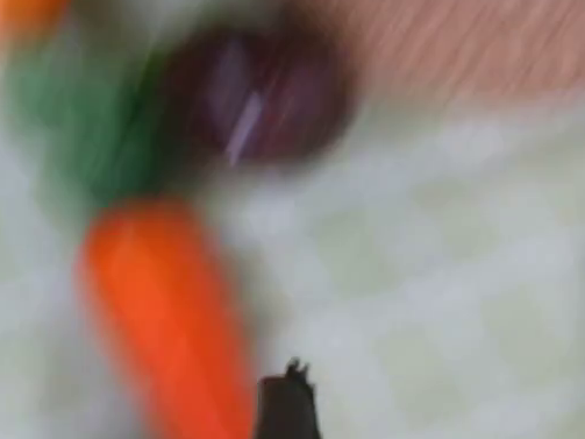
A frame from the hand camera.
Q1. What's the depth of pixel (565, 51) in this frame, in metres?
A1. 0.30 metres

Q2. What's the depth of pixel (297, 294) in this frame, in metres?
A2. 0.35 metres

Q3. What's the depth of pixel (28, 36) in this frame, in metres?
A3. 0.33 metres

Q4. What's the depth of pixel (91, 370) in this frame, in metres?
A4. 0.34 metres

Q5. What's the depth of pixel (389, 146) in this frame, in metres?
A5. 0.37 metres

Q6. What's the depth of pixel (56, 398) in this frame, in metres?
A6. 0.34 metres

